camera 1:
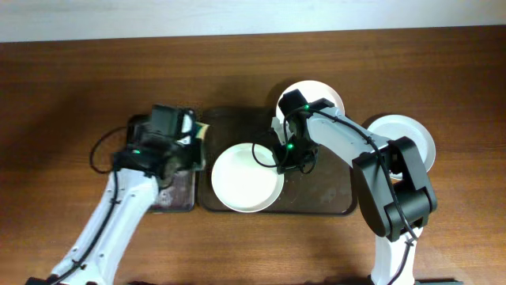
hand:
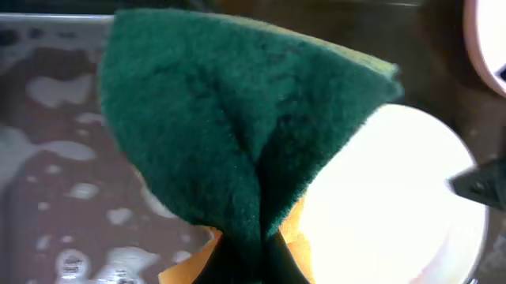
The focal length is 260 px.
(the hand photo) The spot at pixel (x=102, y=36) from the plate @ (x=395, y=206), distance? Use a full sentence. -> distance from the spot at pixel (x=102, y=36) to the plate @ (x=395, y=206) is roughly 29.1 centimeters
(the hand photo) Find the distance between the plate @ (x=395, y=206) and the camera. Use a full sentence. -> The estimated depth of the plate @ (x=395, y=206) from the camera is 23.6 centimeters.
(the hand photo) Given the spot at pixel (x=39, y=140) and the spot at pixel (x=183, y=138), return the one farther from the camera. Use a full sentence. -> Comparing how far the spot at pixel (x=39, y=140) and the spot at pixel (x=183, y=138) are from the camera, the farther is the spot at pixel (x=39, y=140).
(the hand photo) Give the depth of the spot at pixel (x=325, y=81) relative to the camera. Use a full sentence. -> The distance from the camera to the spot at pixel (x=325, y=81) comes out to 8.9 centimeters.
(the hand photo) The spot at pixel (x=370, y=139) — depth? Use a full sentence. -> The spot at pixel (x=370, y=139) lies at roughly 23.0 centimeters from the camera.
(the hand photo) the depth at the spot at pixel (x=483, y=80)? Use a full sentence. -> The z-distance from the camera to the spot at pixel (x=483, y=80) is 25.1 centimeters.
